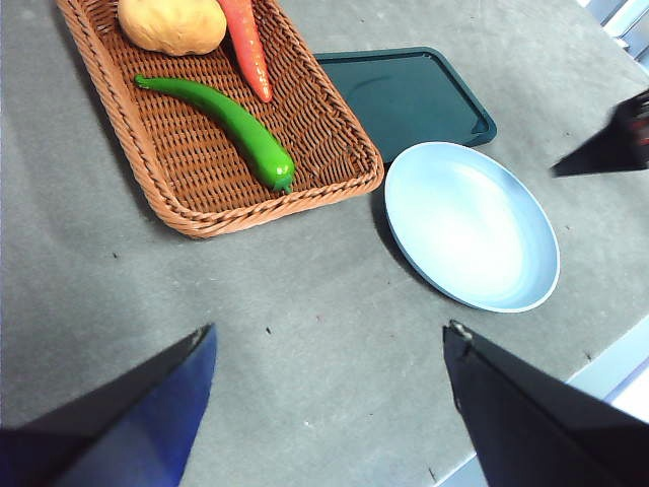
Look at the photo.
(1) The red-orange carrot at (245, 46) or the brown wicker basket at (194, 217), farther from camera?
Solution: It's the red-orange carrot.
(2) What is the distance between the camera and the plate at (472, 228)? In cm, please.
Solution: Estimated at 47.8cm.
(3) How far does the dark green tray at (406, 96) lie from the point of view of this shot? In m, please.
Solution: 0.550m or so.
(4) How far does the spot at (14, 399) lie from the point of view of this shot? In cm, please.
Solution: Around 26.7cm.
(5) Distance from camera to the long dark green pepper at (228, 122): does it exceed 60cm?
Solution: No
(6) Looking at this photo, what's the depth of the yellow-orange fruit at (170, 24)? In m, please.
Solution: It's roughly 0.392m from the lens.
